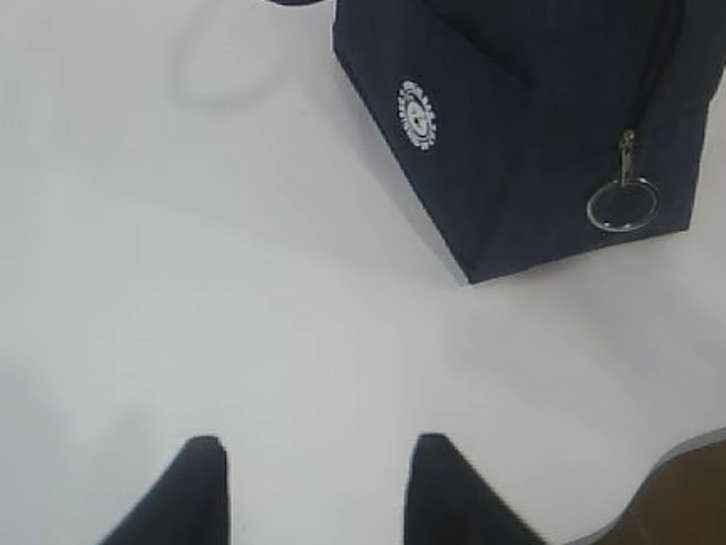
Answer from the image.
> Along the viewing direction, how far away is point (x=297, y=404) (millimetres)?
~392 millimetres
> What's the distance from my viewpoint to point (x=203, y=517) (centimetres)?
~9.3 centimetres
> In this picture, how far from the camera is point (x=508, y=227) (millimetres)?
~391 millimetres
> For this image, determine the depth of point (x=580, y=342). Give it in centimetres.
~40.5 centimetres
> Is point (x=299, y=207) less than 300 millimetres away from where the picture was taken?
no
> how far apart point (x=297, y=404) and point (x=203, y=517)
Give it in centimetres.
~30.2 centimetres
